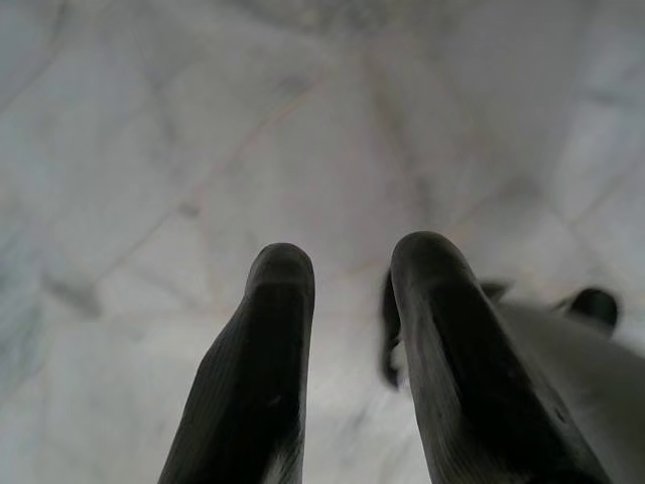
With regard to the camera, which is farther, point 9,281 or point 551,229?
point 9,281

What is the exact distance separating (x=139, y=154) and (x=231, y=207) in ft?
0.567

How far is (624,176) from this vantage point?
62.4 centimetres

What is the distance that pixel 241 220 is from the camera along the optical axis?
0.644 m

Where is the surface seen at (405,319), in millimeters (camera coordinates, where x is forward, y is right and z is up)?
(90, 17, -17)

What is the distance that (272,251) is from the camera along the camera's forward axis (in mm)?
97

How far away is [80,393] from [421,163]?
66.9cm

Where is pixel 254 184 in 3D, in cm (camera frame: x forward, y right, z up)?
(63.9, -11.0, 8.9)

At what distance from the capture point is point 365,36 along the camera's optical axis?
2.094 ft

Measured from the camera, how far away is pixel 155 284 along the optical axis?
2.162 feet

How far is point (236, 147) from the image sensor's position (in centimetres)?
63.9

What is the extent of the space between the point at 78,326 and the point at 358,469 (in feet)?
1.674

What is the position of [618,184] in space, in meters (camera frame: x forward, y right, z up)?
(0.624, 0.448, 0.088)

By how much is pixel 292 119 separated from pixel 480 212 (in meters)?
0.318

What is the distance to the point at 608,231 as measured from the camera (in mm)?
611

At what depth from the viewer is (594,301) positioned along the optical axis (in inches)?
23.69

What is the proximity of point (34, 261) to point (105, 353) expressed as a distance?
0.192 m

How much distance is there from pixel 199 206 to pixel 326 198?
201mm

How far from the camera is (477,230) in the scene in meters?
0.619
